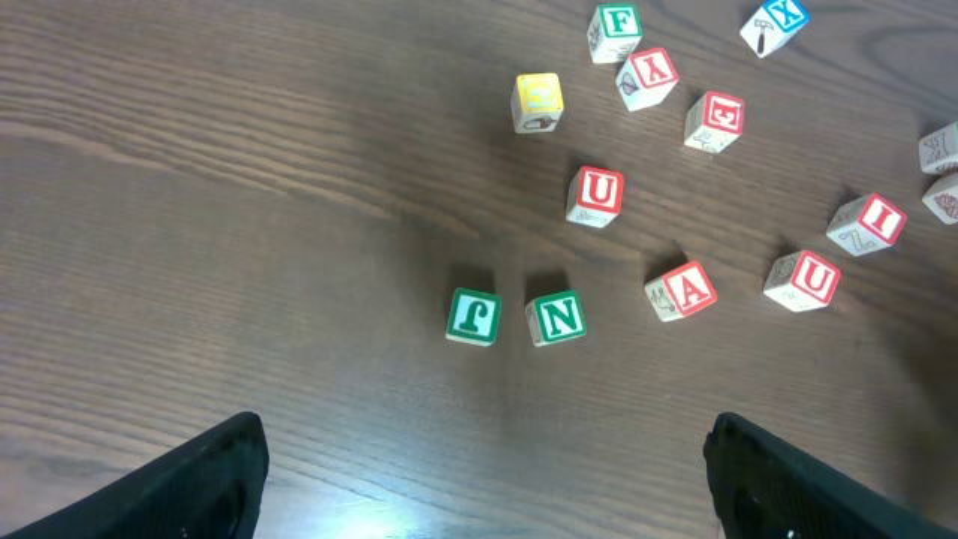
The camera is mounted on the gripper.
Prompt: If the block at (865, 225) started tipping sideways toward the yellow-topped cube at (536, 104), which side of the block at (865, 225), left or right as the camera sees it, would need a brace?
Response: left

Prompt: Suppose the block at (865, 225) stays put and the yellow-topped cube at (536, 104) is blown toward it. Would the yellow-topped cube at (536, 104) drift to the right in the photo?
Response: yes

